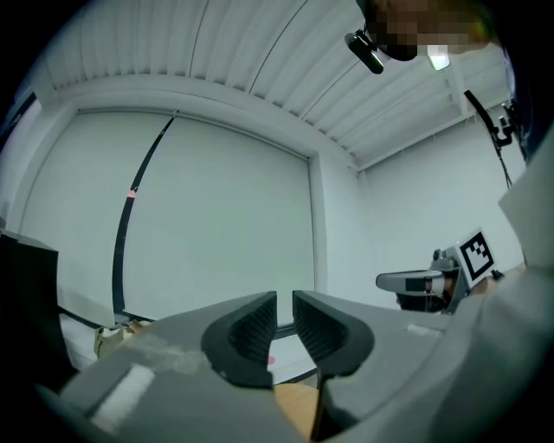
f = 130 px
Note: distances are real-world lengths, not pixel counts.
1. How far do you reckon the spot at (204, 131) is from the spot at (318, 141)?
Roughly 4 feet
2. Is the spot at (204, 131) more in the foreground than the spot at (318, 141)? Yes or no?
Yes
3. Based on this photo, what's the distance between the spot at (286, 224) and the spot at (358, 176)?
Roughly 5 feet
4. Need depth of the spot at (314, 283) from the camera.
Roughly 4 feet
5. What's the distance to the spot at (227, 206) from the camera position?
Roughly 3 feet
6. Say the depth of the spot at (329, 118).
Roughly 4 feet
